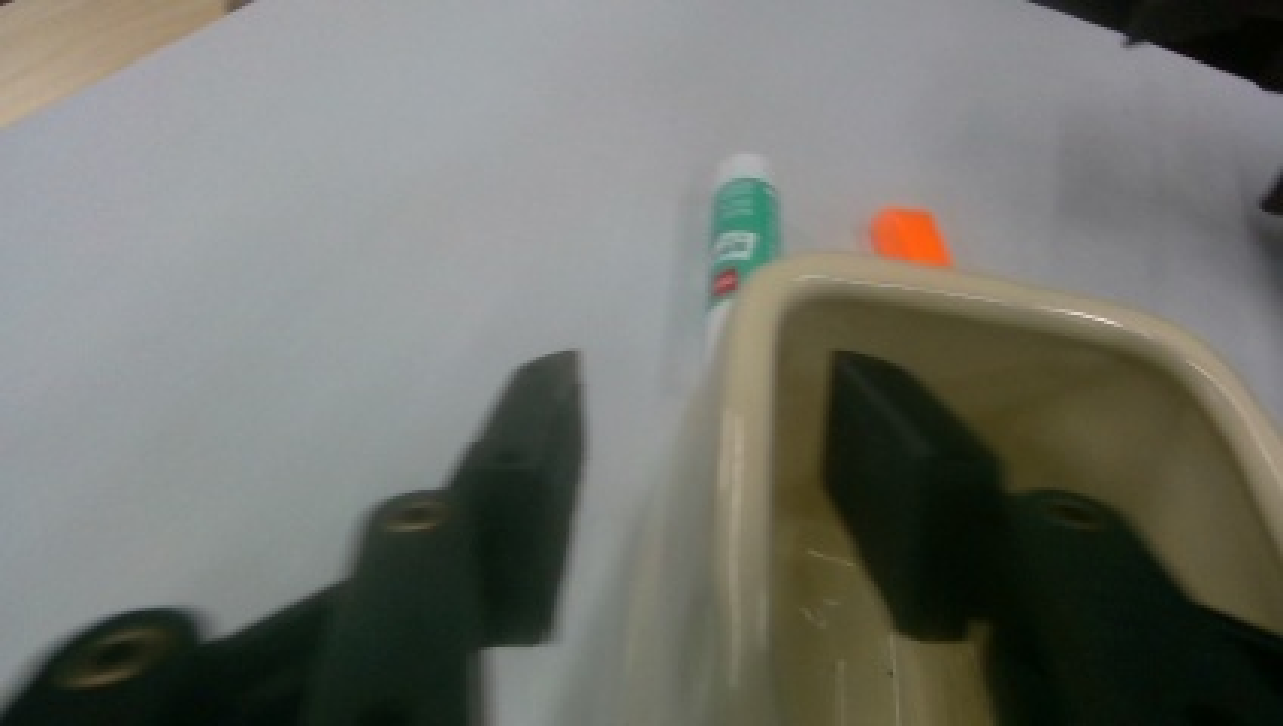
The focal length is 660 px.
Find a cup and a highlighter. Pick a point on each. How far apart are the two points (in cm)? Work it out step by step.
Cup: at (1087, 409), depth ≈ 9.4 cm
Highlighter: at (912, 237), depth ≈ 24.7 cm
Gap across the image ≈ 6.6 cm
Depth gap = 24.7 - 9.4 = 15.3 cm
Straight-line distance = √(gap across the image² + depth gap²) = √(6.6² + 15.3²) = 16.7 cm
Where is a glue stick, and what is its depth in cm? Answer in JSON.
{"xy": [739, 240], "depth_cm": 22.0}
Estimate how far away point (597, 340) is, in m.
0.218
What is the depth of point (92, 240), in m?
0.209
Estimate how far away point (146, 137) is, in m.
0.237
